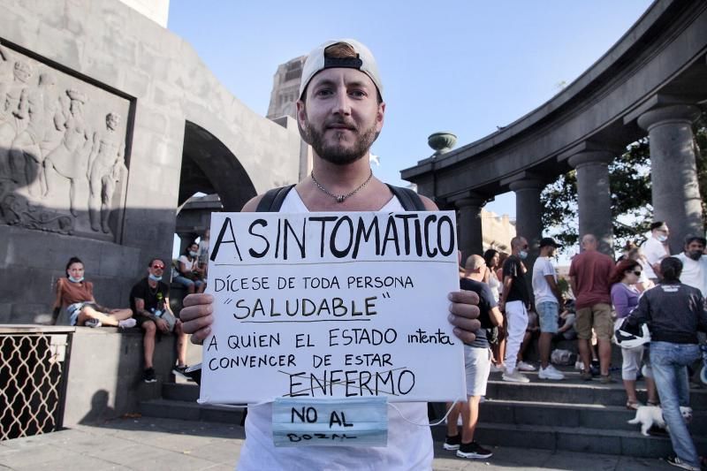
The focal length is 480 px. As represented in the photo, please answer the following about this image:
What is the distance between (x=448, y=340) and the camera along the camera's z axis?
1707mm

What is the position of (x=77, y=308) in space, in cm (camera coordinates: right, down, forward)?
(-446, 119, 781)

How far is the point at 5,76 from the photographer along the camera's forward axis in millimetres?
8938

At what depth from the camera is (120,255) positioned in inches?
420

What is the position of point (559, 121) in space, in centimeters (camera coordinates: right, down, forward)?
(602, -332, 1410)

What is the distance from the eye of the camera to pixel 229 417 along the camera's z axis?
7387mm

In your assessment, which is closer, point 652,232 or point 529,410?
point 529,410

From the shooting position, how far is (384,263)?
5.82ft

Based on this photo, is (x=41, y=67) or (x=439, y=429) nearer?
(x=439, y=429)

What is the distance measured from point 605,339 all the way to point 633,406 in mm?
1258

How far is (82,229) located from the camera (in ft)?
32.9

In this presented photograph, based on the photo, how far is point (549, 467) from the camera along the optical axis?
529 cm

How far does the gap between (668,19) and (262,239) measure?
37.0 feet

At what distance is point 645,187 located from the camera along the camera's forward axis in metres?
17.9

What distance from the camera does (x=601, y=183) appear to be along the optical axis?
1270 cm

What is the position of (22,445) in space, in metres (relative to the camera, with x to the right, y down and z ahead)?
(-3.96, 2.51, 5.78)

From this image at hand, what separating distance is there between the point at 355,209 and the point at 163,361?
25.2ft

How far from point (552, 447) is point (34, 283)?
9.19 m

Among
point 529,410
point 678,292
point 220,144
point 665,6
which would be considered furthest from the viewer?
point 220,144

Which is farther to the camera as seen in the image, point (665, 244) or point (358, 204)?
point (665, 244)

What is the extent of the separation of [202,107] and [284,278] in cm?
1274

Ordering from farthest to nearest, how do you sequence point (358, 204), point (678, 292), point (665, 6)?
1. point (665, 6)
2. point (678, 292)
3. point (358, 204)

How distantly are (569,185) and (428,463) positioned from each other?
68.8 ft
